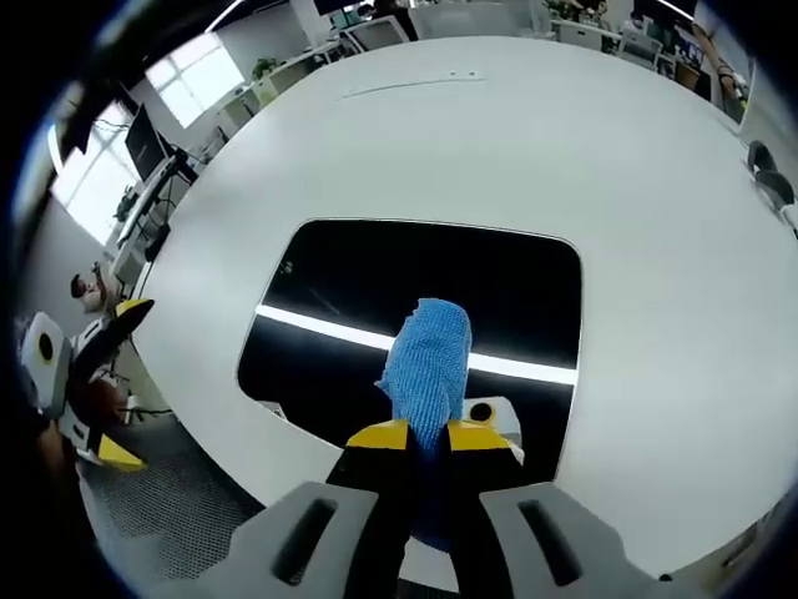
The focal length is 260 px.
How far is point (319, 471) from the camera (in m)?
0.131
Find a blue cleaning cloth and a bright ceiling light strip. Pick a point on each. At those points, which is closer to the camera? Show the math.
Blue cleaning cloth: pixel (425, 373), depth ≈ 10.3 cm
Bright ceiling light strip: pixel (528, 371), depth ≈ 12.4 cm
Comparison: 10.3 < 12.4
Closer to the camera: blue cleaning cloth
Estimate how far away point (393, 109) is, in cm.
29.0
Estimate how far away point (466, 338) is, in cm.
12.1
